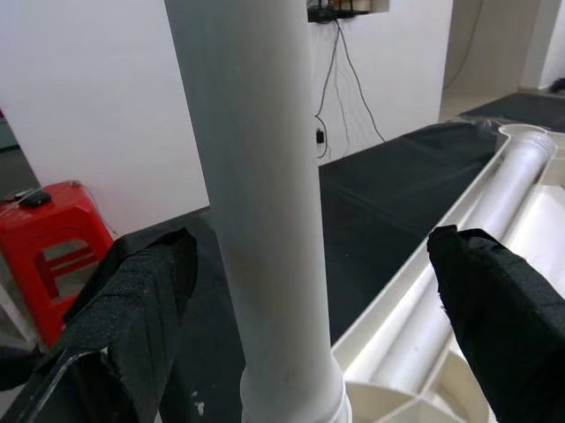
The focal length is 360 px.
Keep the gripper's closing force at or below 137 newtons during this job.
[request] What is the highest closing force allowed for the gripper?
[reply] 137 newtons
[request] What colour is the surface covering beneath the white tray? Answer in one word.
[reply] Black
[request] camera distance: pixel [210, 126] less than pixel [63, 198]? Return a boolean.
[reply] true
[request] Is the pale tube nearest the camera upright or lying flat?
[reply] Roughly upright
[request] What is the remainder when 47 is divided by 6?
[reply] The remainder is 5
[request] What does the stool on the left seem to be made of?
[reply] The stool seems to be made of plastic.
